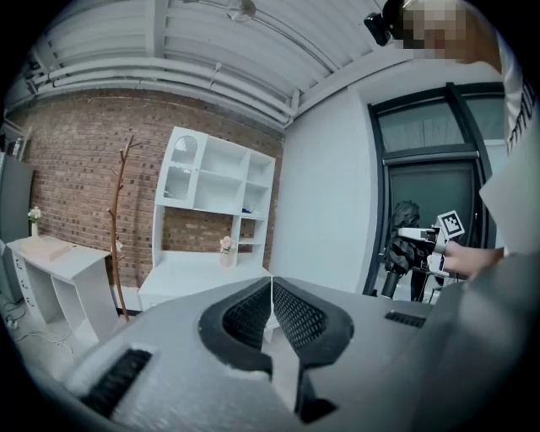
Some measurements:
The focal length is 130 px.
please estimate depth for the spot at pixel (292, 153)
Use metres.
=> 1.52
please estimate depth for the spot at pixel (270, 186)
Use metres.
=> 1.28
please estimate depth for the spot at pixel (367, 196)
Use metres.
=> 0.77
please estimate depth for the spot at pixel (261, 255)
Use metres.
=> 1.27
